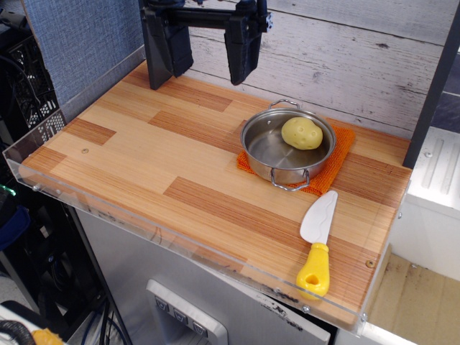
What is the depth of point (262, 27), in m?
0.282
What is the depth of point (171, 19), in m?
0.311
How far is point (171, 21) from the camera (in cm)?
31.3
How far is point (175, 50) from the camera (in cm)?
32.6
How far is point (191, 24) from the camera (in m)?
0.306
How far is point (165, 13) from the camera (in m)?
0.307
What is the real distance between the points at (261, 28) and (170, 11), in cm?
7.0
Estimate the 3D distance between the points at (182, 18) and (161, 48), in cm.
2.8
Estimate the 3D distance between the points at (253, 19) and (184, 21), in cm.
5.4
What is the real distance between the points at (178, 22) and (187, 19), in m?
0.008
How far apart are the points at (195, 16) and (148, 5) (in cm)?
4.1
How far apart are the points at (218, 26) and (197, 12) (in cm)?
1.8
